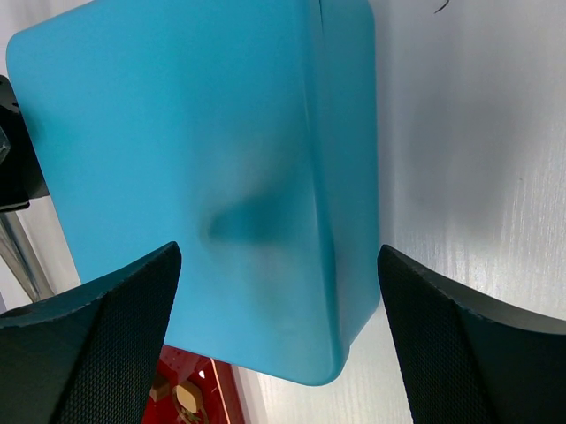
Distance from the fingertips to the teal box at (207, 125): 6.1 cm.
